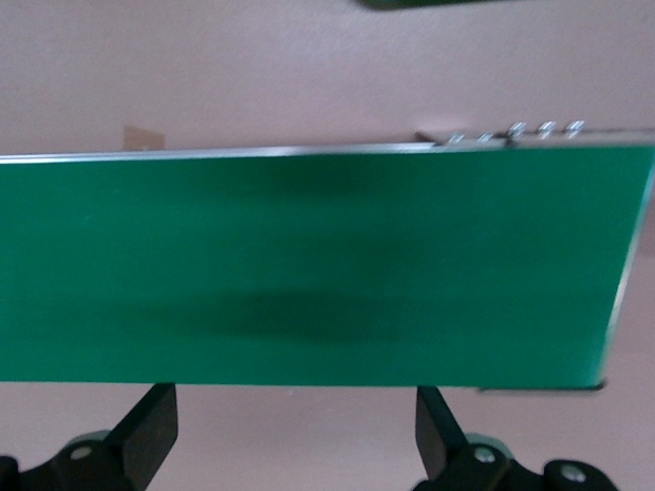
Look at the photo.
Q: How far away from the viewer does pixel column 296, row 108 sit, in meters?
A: 0.271 m
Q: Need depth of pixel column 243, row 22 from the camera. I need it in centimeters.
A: 25.5 cm
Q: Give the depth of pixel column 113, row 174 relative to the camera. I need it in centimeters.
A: 22.1 cm
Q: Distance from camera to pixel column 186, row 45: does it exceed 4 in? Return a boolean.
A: true
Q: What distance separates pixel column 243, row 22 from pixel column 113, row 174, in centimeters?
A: 12.4 cm
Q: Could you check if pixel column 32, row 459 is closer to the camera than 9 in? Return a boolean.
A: false
